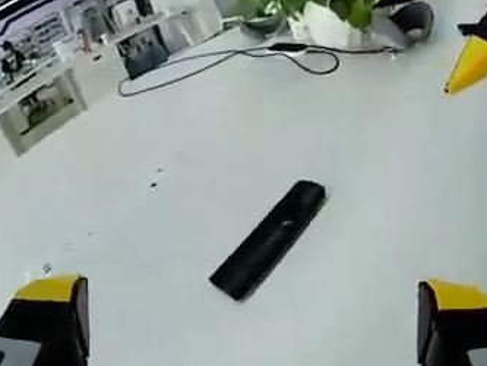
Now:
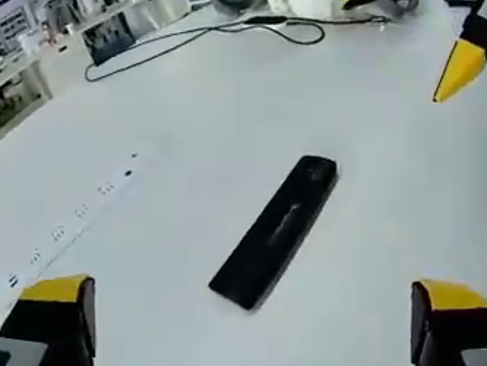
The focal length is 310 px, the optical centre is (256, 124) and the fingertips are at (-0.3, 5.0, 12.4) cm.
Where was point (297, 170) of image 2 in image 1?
[292, 192]
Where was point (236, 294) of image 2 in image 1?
[229, 288]
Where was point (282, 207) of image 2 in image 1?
[277, 221]
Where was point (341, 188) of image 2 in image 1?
[327, 209]
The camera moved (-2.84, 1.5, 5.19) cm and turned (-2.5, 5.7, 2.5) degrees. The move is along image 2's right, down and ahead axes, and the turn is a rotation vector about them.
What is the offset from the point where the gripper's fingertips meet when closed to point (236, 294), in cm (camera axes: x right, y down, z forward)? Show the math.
Same point in image 1: (229, 288)
Lens distortion: large, but it mostly cancels out here
Without the rotation = (229, 288) rotated by (2.5, -5.7, -2.5) degrees = (205, 275)
Disparity in x = 205 - 236 = -31 px
Pixels from centre = 205 - 256 = -51 px
Depth = (focal length × move right - pixels from centre × move ahead) / disparity = (310 × (-2.84) - (-51) × 5.19) / (-31) = (-880.4 - (-264.69)) / (-31) = -615.71 / (-31) = 19.9 cm
Right of the camera ≈ -1.4 cm
Down from the camera ≈ 12.3 cm
From the fingertips = (right, down, depth) - fingertips = (-1.4, 12.3, 19.9) - (-0.3, 5.0, 12.4) = (-1.1, 7.3, 7.5) cm
Between the fingers? no
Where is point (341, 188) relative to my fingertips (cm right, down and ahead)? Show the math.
Same point in image 1: (327, 209)
Lens distortion: small
Without the rotation = (327, 209) rotated by (2.5, -5.7, -2.5) degrees = (298, 191)
Disparity in x = 298 - 341 = -43 px
Pixels from centre = 298 - 256 = 42 px
Depth = (focal length × move right - pixels from centre × move ahead) / disparity = (310 × (-2.84) - 42 × 5.19) / (-43) = (-880.4 - 217.98) / (-43) = -1098.38 / (-43) = 25.5 cm
Right of the camera ≈ 7.3 cm
Down from the camera ≈ 5.5 cm
From the fingertips = (right, down, depth) - fingertips = (7.3, 5.5, 25.5) - (-0.3, 5.0, 12.4) = (7.6, 0.5, 13.1) cm
Between the fingers? no
